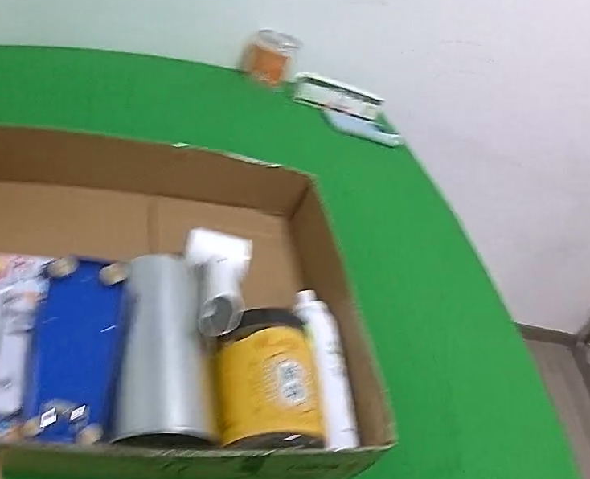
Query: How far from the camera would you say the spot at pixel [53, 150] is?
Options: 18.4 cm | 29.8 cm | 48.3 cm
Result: 48.3 cm
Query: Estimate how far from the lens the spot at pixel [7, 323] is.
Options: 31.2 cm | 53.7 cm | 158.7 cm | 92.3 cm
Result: 31.2 cm
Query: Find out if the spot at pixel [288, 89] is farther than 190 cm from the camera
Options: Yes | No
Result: No
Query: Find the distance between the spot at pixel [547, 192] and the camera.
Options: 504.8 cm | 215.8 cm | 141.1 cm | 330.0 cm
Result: 141.1 cm
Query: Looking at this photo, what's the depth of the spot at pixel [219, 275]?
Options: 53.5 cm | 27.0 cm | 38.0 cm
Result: 38.0 cm
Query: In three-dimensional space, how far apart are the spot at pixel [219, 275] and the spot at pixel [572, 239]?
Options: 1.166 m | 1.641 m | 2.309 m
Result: 1.641 m
